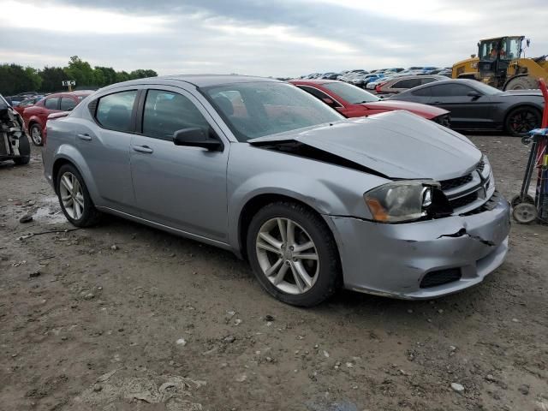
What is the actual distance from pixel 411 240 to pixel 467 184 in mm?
786

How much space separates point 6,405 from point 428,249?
8.15ft

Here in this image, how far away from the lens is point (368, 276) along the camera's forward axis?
2.90m

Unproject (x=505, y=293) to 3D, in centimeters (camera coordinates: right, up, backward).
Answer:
(170, -65, -343)

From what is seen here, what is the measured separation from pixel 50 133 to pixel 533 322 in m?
5.09

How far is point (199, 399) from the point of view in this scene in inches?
96.4

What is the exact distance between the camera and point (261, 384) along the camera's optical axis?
8.38 feet

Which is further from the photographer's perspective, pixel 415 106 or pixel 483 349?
pixel 415 106

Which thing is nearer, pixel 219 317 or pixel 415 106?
pixel 219 317

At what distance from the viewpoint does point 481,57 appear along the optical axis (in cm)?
1947

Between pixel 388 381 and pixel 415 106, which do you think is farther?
pixel 415 106

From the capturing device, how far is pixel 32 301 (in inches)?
143

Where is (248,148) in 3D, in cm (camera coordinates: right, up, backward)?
(-19, 42, -345)

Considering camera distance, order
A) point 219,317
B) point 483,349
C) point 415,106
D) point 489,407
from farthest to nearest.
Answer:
point 415,106 > point 219,317 > point 483,349 > point 489,407

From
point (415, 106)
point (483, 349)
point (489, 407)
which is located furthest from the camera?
point (415, 106)

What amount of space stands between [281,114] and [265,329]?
187cm

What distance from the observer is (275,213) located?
3.23 m

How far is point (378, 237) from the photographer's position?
9.21ft

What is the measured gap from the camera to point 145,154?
13.5 feet

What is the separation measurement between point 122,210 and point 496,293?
3374 mm

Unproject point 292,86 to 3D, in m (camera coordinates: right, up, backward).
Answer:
(0.19, 1.21, -4.74)

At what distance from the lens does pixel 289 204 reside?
318 cm

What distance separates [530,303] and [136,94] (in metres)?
3.74
